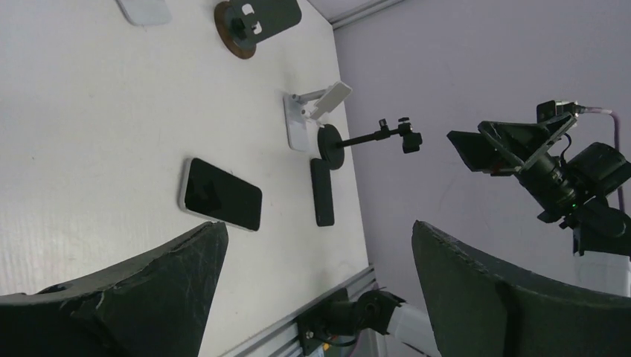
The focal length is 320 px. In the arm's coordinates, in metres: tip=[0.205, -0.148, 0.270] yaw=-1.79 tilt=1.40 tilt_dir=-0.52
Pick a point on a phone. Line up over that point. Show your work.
Phone: at (217, 196)
Where the gripper would land: (58, 255)
Offset right in the picture ~ 0.160 m
Offset up in the picture ~ 0.095 m
Picture right, in the arm's axes = (cos(yaw), sin(yaw)) = (cos(-1.79), sin(-1.79)) = (-0.217, -0.976)
Picture up, in the arm's axes = (-sin(yaw), cos(yaw)) = (0.976, -0.217)
Move = offset right * picture right + offset up * picture up = 0.160 * (-0.217, -0.976) + 0.095 * (0.976, -0.217) = (0.058, -0.177) m
Target = tip + move = (0.205, -0.148) + (0.058, -0.177) = (0.263, -0.325) m
Distance to move = sqrt(0.058**2 + (-0.177)**2) = 0.186 m
Lined up before the move (within 0.02 m)? 0.186 >= 0.02, so no
